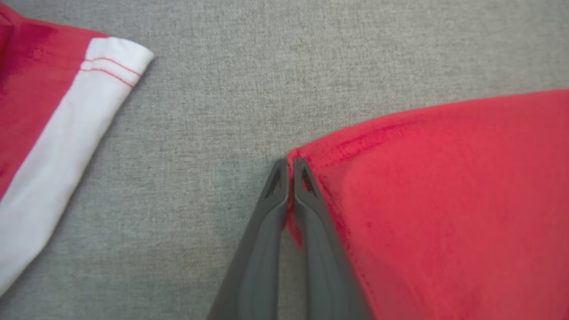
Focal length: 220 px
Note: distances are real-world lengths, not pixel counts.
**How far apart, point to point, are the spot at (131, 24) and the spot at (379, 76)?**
11.9 cm

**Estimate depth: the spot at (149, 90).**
9.7 cm

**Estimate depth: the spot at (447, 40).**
10.0 cm

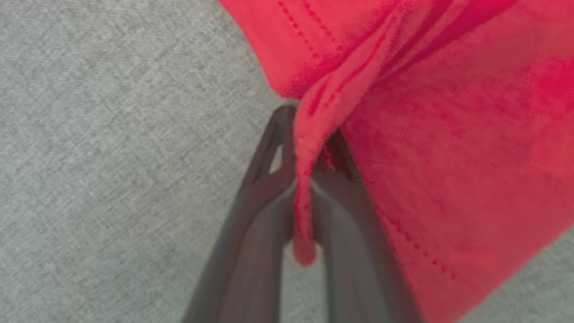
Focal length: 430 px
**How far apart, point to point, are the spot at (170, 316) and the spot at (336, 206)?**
8.5 cm

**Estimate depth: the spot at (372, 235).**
7.3 cm

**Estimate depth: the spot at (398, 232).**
11.4 cm

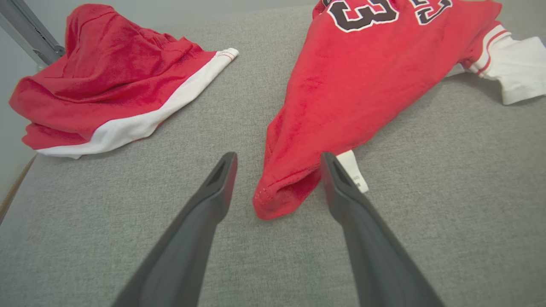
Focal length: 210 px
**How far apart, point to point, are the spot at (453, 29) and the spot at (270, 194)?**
23.8 cm

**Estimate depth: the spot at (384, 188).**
16.9 cm

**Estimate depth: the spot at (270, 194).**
13.3 cm

